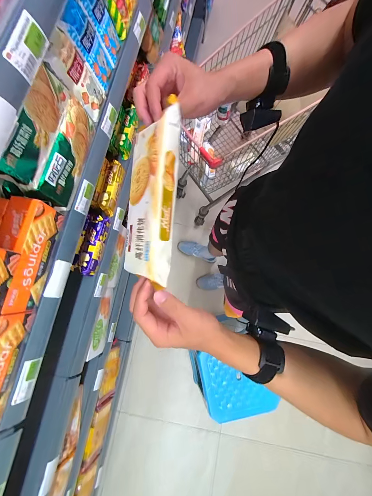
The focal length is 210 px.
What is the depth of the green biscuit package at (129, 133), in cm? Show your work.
Opposite edges: (134, 107), (122, 160)
Actual size ≈ 19.2 cm
Size in pixels = √((134 - 122)² + (160 - 107)²) = 54 px
Depth = focal length · actual size / size in pixels = 210 · 19.2 / 54 = 74.7 cm
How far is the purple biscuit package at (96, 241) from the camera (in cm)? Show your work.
Opposite edges: (102, 215), (85, 276)
Actual size ≈ 20.4 cm
Size in pixels = √((102 - 85)² + (276 - 215)²) = 63 px
Depth = focal length · actual size / size in pixels = 210 · 20.4 / 63 = 68.0 cm
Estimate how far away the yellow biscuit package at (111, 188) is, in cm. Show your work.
Opposite edges: (119, 162), (105, 214)
Actual size ≈ 18.4 cm
Size in pixels = √((119 - 105)² + (214 - 162)²) = 54 px
Depth = focal length · actual size / size in pixels = 210 · 18.4 / 54 = 71.6 cm
